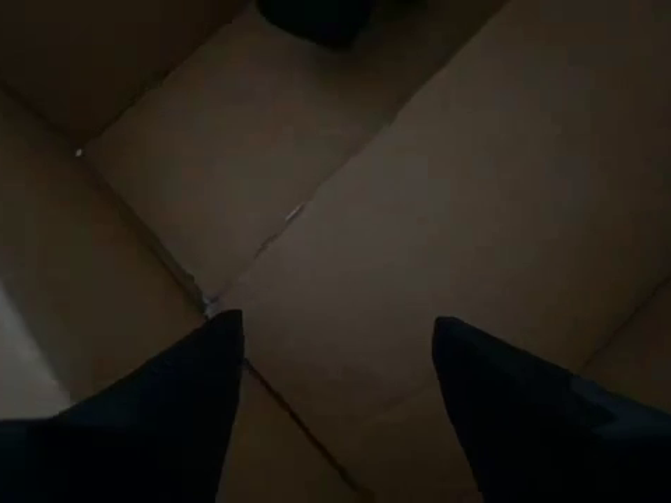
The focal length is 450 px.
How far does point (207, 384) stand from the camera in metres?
0.077

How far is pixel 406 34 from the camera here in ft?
0.830

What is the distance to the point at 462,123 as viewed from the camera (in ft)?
0.736

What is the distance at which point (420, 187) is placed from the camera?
222 millimetres

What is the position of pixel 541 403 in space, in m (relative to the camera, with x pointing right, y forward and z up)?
(0.030, 0.069, -0.022)

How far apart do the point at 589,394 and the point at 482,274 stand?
0.484 ft

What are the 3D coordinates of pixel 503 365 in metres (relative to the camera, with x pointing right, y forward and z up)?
(0.029, 0.081, -0.020)

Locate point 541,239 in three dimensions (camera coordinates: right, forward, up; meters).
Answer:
(0.092, 0.213, 0.005)

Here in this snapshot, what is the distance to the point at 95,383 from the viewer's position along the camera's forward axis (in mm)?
94

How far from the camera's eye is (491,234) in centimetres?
21.6

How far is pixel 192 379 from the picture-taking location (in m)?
0.070

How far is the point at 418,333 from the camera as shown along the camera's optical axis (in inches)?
8.52

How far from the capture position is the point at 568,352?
20.6 cm

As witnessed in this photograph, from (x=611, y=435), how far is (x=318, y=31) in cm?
21.6

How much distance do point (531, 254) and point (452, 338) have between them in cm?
13.4

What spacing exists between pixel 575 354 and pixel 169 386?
7.54 inches
